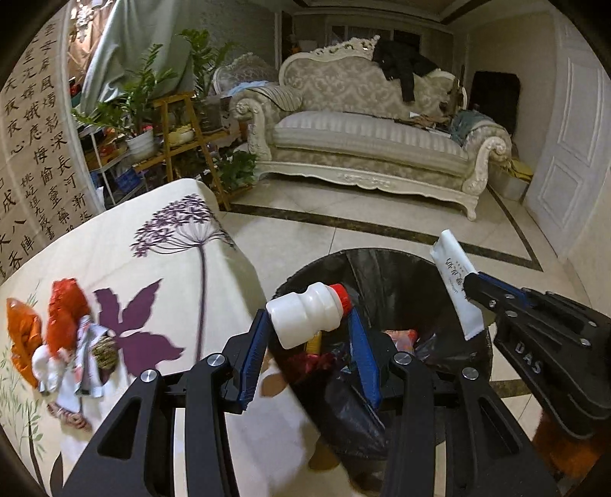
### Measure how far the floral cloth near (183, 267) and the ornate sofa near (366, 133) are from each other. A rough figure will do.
Roughly 135 centimeters.

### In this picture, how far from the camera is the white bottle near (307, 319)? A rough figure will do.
Roughly 11 centimeters.

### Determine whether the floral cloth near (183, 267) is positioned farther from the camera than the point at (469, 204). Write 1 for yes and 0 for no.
0

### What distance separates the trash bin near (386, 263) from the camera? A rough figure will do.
Roughly 33 centimeters.

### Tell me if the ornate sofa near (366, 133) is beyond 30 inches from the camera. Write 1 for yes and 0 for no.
1

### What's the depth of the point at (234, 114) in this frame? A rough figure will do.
Roughly 133 centimeters.

